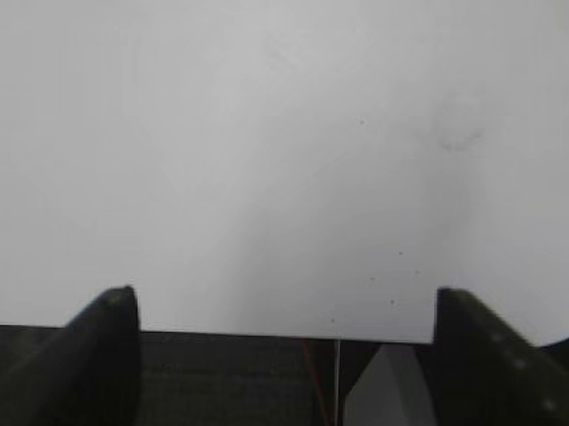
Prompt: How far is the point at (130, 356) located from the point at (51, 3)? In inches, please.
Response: Estimated: 9 inches.

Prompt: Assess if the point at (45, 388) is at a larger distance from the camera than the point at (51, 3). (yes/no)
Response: no

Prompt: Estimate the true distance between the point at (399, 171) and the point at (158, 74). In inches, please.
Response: That's roughly 5 inches.

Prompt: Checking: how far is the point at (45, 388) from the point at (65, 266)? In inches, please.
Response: Close to 9 inches.

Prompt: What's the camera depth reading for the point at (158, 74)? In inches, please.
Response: Somewhere near 12 inches.

